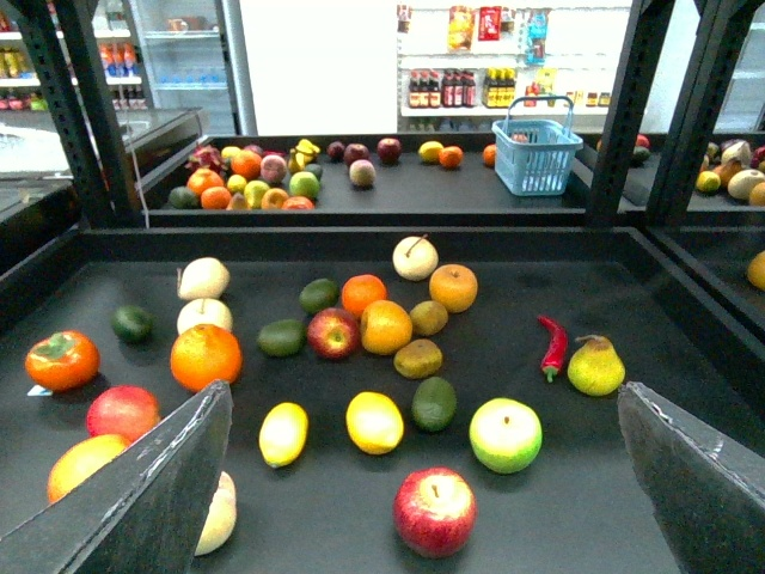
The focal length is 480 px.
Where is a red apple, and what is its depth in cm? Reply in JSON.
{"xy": [433, 511], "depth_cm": 45.1}
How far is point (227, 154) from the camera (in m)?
1.662
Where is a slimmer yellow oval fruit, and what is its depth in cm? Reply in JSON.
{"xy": [283, 434], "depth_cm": 56.3}
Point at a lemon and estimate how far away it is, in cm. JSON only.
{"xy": [373, 421], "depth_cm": 56.9}
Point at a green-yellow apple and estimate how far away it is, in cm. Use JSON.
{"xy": [505, 434], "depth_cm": 54.3}
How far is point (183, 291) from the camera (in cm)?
86.3
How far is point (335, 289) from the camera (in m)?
0.859
